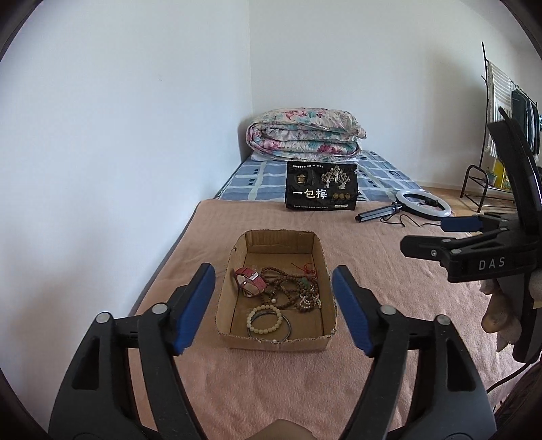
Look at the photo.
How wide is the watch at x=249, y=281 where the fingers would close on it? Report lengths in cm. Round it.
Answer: about 6cm
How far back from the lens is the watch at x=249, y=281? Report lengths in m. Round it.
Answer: about 0.36m
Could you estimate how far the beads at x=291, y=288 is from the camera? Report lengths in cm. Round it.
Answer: about 39cm
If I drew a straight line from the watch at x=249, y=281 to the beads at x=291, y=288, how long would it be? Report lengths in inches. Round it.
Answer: about 3in
